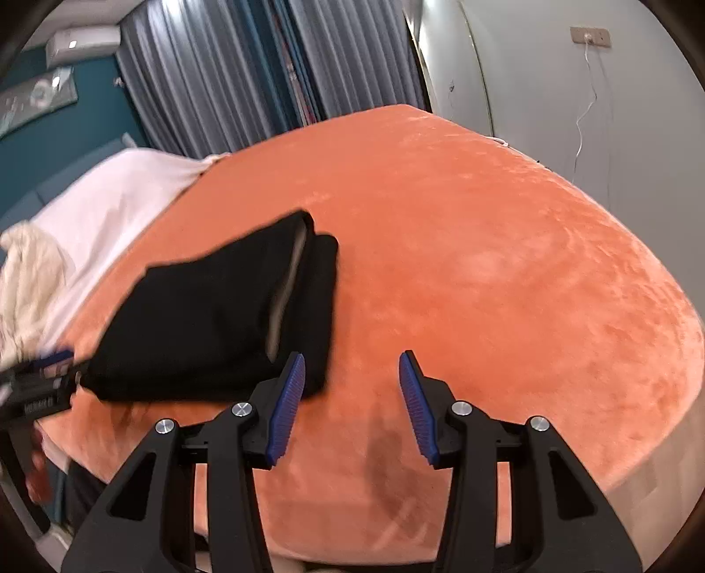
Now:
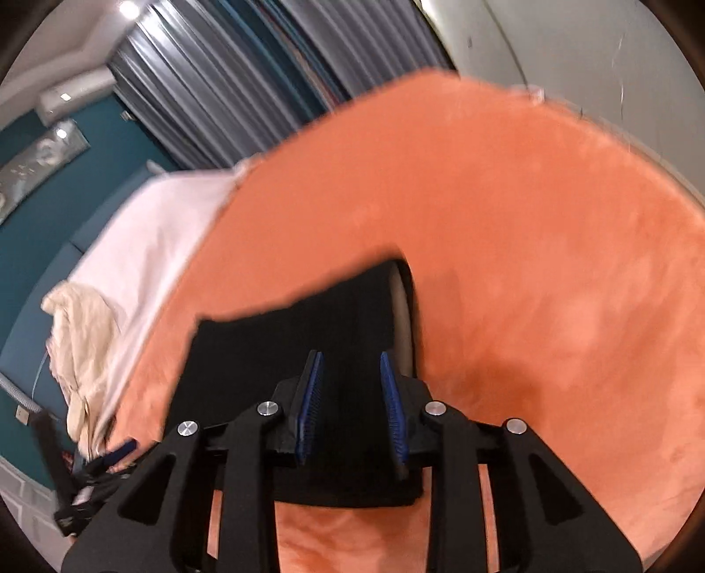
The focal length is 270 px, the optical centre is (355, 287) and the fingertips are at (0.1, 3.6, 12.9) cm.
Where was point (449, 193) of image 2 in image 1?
[392, 189]
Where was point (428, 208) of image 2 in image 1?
[371, 198]
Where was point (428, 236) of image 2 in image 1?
[366, 215]
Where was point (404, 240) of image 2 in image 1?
[344, 218]
